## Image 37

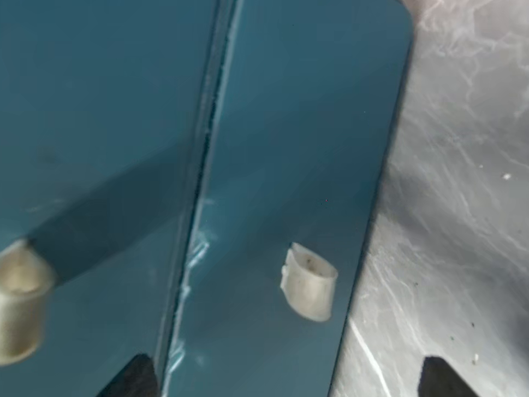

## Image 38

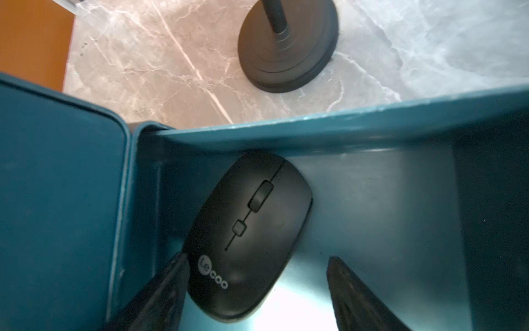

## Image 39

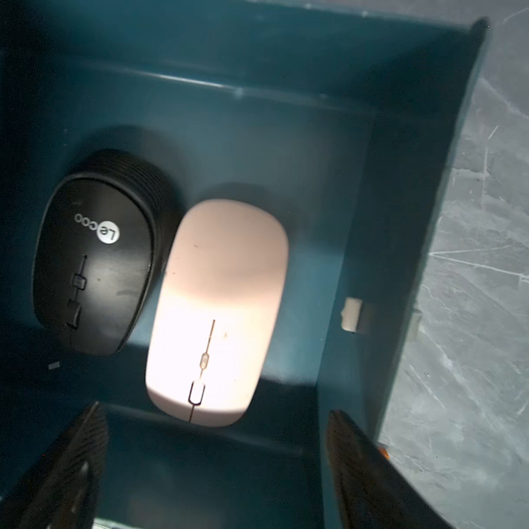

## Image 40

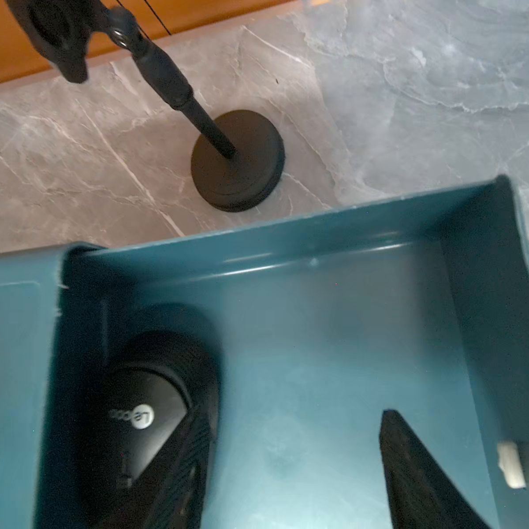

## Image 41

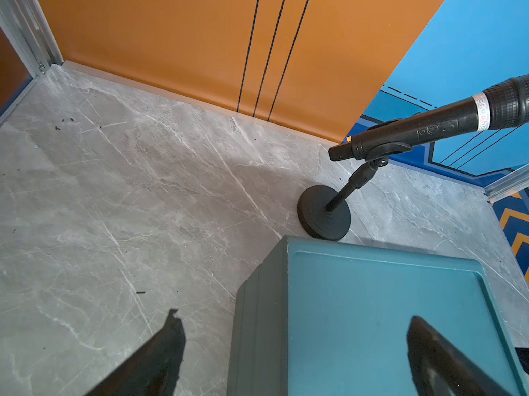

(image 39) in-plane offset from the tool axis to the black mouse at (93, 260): 6 cm to the left; 3 cm up
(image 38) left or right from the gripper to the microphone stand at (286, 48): right
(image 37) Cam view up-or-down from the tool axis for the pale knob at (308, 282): up
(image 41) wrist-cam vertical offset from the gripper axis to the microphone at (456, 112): 6 cm up
